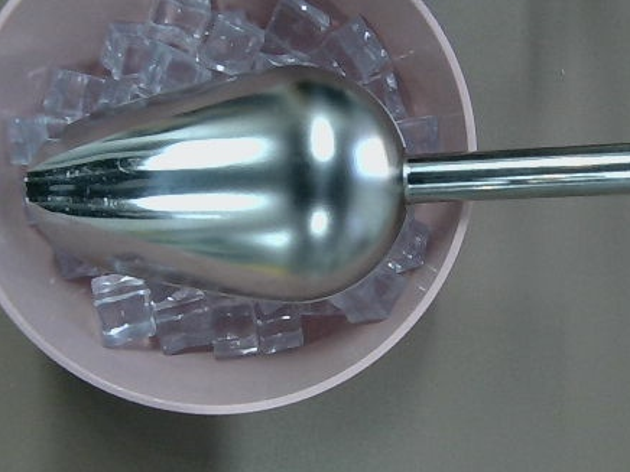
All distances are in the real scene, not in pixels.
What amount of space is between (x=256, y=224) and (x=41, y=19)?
0.125 m

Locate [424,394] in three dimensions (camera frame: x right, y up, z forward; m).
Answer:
(0.058, -0.085, 0.352)

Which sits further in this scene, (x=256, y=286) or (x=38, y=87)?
(x=38, y=87)

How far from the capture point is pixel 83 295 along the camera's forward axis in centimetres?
29.2

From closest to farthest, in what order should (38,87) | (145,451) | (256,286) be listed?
(256,286) → (38,87) → (145,451)

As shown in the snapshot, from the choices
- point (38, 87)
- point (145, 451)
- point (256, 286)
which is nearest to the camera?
point (256, 286)

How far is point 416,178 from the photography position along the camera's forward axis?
9.77 inches

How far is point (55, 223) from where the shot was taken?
27.2cm

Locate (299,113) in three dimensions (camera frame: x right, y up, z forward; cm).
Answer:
(-0.5, 4.5, 24.7)

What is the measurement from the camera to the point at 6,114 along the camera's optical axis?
27.9 centimetres

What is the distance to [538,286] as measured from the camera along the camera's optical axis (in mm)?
356

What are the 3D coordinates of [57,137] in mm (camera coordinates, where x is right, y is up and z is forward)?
(-105, 40, 280)

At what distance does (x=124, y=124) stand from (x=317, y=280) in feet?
0.325

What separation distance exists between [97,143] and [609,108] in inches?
10.51

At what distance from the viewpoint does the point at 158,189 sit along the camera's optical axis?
25.7cm

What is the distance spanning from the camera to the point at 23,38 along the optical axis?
0.907 ft

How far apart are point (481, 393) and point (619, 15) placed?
223mm

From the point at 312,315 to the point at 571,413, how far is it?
0.517ft

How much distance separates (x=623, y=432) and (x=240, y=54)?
0.278m

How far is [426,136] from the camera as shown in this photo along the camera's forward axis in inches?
11.41

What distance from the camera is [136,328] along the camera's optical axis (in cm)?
29.1

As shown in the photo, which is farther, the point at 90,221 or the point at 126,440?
the point at 126,440
